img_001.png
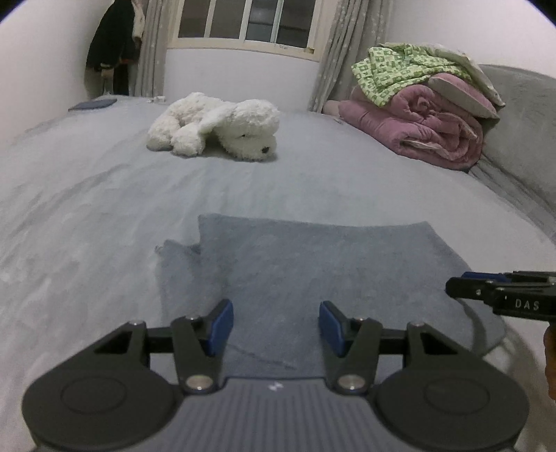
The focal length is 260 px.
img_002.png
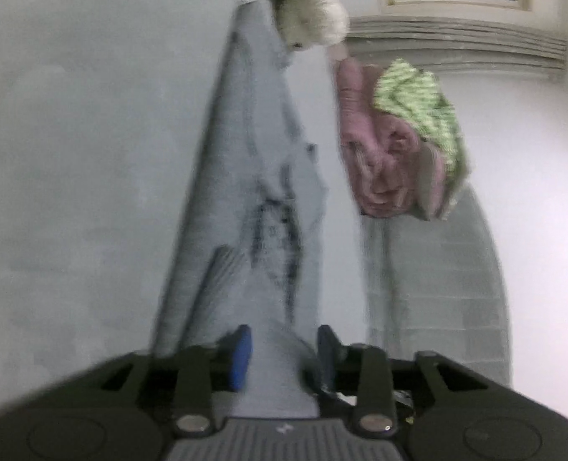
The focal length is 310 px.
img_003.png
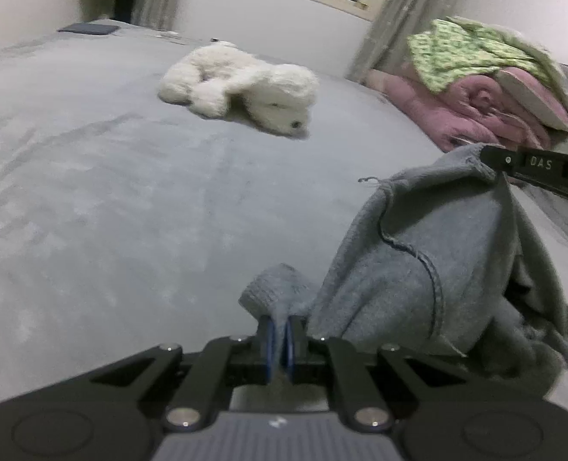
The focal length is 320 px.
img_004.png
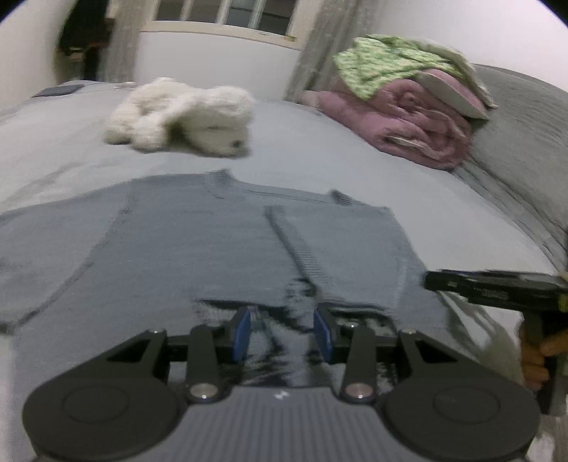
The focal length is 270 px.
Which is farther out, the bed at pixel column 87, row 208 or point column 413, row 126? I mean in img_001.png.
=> Point column 413, row 126 is farther.
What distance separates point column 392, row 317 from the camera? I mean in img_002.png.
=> Depth: 42.0 in.
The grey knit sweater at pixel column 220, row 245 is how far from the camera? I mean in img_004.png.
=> That's 8.8 in.
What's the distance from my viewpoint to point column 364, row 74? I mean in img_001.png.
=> The depth is 37.1 in.
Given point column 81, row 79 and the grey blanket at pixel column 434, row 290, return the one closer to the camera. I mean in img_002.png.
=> Looks like point column 81, row 79.
